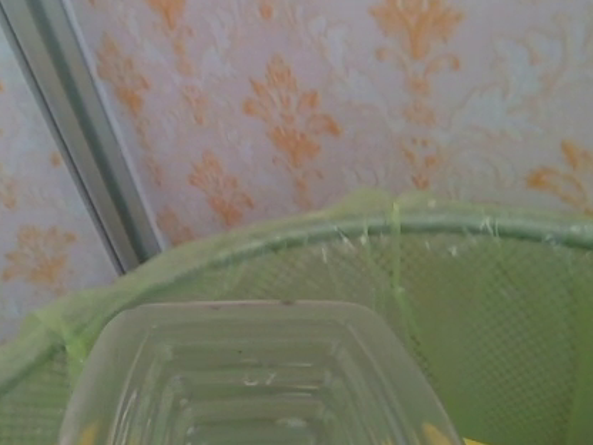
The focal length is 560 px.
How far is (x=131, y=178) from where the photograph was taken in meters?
0.41

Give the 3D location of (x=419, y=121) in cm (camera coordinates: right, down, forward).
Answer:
(4.4, -3.6, 20.4)

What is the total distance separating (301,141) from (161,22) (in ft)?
0.32

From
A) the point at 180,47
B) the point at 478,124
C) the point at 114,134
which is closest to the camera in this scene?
the point at 478,124

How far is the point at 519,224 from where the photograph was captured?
16.6 centimetres

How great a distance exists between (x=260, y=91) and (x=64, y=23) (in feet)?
0.53

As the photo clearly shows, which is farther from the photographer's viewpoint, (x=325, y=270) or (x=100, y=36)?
(x=100, y=36)

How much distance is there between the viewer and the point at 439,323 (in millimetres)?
188

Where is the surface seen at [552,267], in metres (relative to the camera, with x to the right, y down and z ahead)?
(0.075, 0.013, 0.163)

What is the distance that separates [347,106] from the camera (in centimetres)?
22.6

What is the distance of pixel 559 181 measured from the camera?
0.582 feet

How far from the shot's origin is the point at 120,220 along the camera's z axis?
1.391 feet

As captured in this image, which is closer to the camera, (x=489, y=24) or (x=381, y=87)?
(x=489, y=24)

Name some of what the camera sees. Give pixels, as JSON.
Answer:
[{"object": "clear bottle", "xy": [263, 411]}]

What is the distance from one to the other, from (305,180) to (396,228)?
99 mm

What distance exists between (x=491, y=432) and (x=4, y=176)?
0.34 metres

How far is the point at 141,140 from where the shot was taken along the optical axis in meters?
0.37

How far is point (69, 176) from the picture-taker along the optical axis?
41.3 centimetres
